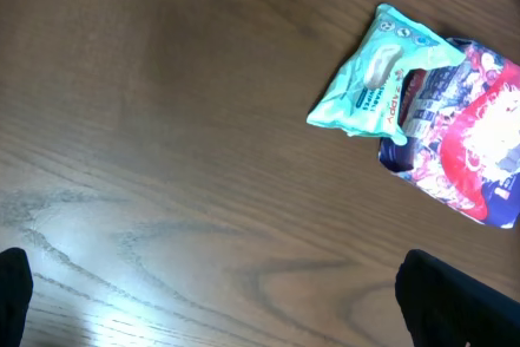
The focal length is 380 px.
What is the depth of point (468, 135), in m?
0.31
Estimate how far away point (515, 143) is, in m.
0.32
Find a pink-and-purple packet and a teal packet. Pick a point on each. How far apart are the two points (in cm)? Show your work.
Pink-and-purple packet: at (482, 112), depth ≈ 30.9 cm
Teal packet: at (403, 47), depth ≈ 31.7 cm
Offset across the image ≈ 8.2 cm
Depth offset = 31.7 − 30.9 = 0.8 cm
Total distance = √(offset across the image² + depth offset²) = √(8.2² + 0.8²) = 8.2 cm
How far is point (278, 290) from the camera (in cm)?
34.3
